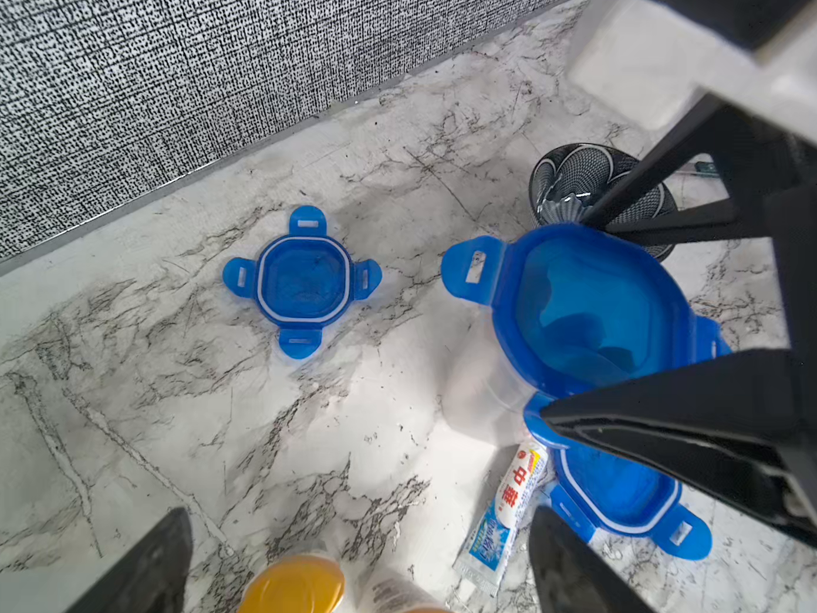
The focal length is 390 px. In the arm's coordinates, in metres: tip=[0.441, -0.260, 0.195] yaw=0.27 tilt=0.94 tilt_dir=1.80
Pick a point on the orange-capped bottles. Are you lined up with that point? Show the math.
Orange-capped bottles: at (290, 596)
Going straight down, the gripper lands at: (338, 521)
Gap right in the image ≈ -0.020 m
Gap up in the image ≈ -0.023 m
Image right, in the arm's axes = (cos(yaw), sin(yaw)) = (cos(0.27), sin(0.27)) = (0.964, 0.267)
Image up, in the arm's axes = (-sin(yaw), cos(yaw)) = (-0.267, 0.964)
Move = gap right × image right + gap up × image up = -0.020 × (0.964, 0.267) + (-0.023) × (-0.267, 0.964) = (-0.013, -0.028) m
New position = tip + move = (0.441, -0.260) + (-0.013, -0.028) = (0.428, -0.288) m
Length of the move = √((-0.013)² + (-0.028)²) = 0.031 m
Lined up (within 0.02 m)? 0.031 ≥ 0.02, so no
